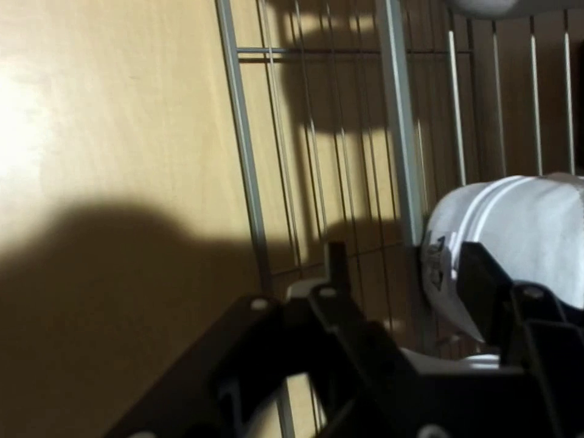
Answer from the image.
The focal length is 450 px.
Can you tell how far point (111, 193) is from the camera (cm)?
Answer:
~35.7 cm
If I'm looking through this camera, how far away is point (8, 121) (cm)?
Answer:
~32.6 cm
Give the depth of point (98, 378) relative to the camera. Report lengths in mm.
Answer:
~361 mm
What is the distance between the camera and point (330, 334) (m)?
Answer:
~0.104 m
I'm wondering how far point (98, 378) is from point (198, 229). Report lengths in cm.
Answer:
~13.9 cm
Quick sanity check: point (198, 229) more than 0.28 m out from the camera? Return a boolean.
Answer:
True
